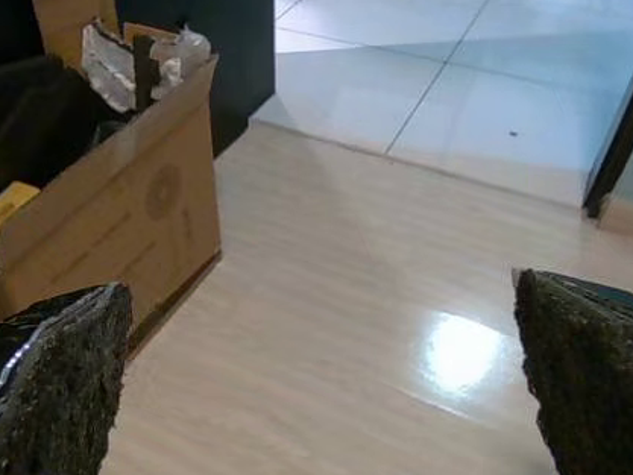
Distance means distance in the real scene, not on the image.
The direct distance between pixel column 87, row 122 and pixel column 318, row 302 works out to 19 in.
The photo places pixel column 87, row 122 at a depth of 31 in.
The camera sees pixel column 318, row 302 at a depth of 42 in.
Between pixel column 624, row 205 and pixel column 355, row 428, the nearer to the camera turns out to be pixel column 355, row 428.
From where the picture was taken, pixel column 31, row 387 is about 3 in away.
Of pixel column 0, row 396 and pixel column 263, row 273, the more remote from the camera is pixel column 263, row 273.
